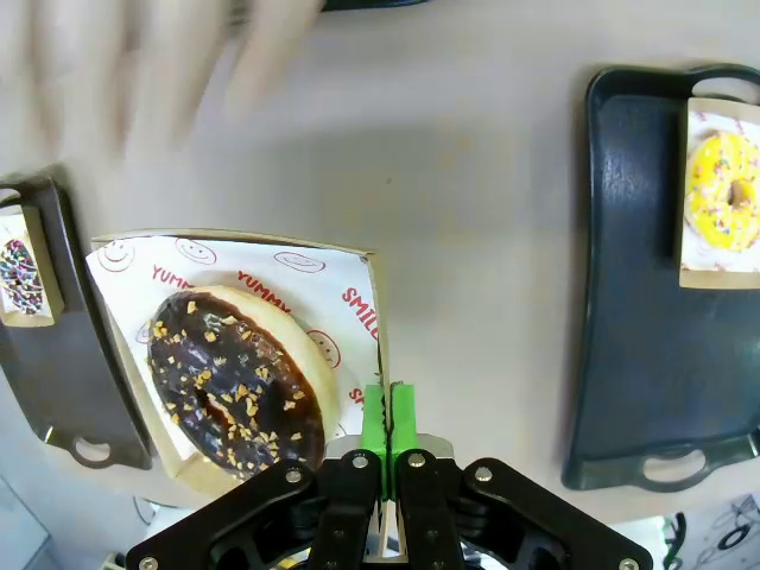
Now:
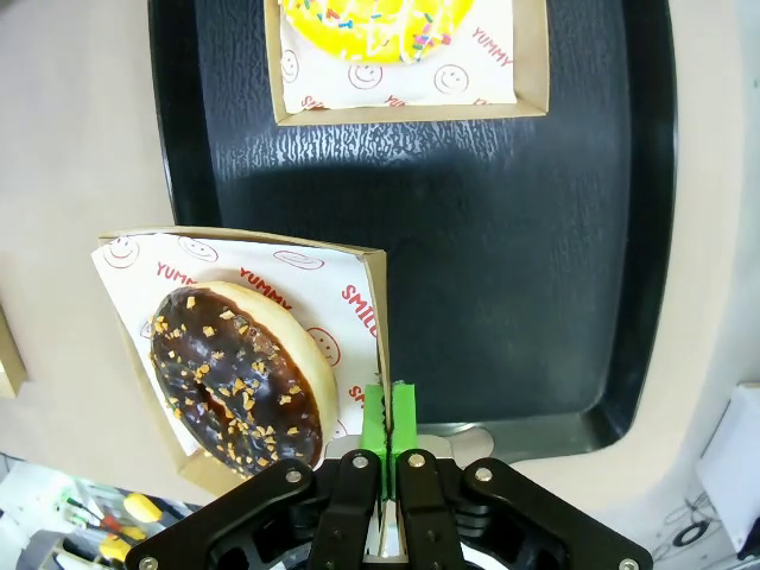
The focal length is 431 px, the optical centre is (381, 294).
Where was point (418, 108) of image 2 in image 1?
[732, 274]
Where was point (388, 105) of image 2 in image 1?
[718, 270]
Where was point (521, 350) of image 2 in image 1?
[730, 400]
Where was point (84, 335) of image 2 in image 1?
hidden
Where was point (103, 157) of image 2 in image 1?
[490, 270]
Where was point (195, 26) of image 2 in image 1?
[599, 183]
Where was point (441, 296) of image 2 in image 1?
[703, 373]
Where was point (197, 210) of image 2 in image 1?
[589, 326]
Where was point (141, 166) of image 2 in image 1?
[530, 284]
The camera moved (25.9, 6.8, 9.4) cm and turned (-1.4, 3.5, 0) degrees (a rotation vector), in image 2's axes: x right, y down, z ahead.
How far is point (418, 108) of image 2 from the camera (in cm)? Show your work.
In image 1: (732, 274)
Lens distortion: too large to triangulate
Depth ≈ 19.8 cm
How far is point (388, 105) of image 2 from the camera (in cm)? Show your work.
In image 1: (718, 270)
Lens distortion: too large to triangulate
Depth ≈ 20.2 cm
